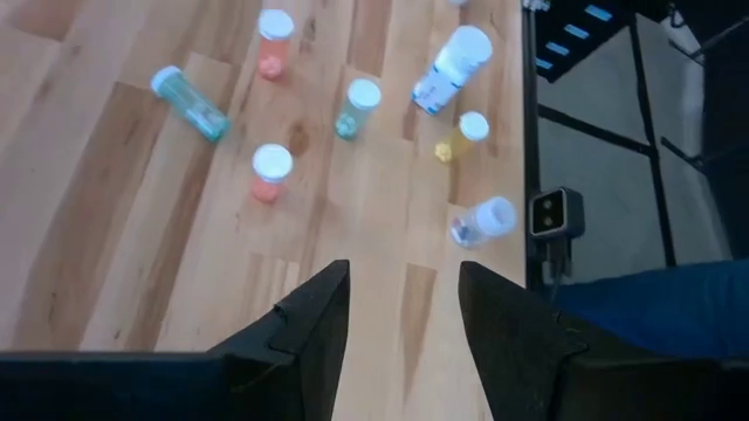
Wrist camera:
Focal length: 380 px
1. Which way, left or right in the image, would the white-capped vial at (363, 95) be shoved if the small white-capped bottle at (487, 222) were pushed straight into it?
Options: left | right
left
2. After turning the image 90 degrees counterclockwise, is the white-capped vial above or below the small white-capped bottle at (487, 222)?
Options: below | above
below
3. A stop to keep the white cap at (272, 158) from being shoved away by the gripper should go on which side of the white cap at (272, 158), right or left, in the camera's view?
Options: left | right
left
